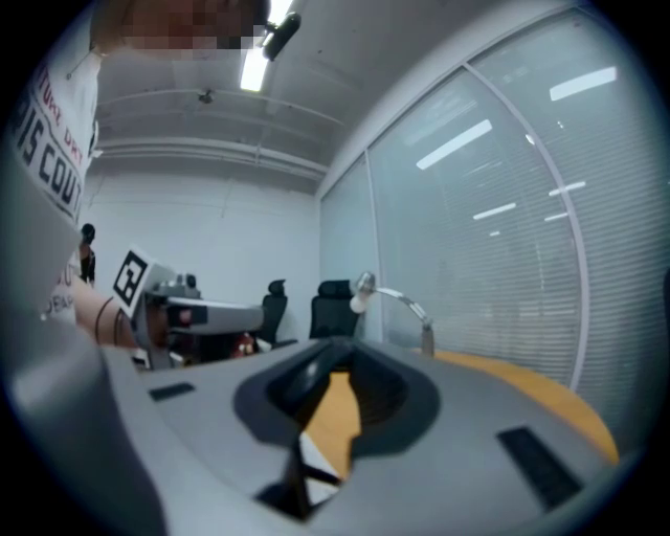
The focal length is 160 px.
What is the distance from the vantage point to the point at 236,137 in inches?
70.29

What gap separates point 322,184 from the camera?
2.234m

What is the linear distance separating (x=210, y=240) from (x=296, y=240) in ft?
3.788

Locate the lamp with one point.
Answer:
(394, 297)

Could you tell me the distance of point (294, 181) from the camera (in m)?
2.381

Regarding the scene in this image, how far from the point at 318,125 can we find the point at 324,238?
76.41 inches

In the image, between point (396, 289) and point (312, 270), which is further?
point (312, 270)

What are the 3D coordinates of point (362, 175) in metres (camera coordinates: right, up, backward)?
(0.225, 0.852, -1.388)

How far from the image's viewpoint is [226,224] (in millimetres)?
1807

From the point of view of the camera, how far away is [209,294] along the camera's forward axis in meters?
1.573

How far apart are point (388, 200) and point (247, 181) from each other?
84.64 inches

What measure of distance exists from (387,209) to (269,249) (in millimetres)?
1578

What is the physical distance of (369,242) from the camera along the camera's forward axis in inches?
49.76

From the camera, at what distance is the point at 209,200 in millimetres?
1753

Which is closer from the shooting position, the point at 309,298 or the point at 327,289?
the point at 327,289

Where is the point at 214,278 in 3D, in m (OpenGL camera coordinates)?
(-1.534, -0.184, -1.631)

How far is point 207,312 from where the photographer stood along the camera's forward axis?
12.4cm

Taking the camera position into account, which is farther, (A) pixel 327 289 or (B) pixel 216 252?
(B) pixel 216 252
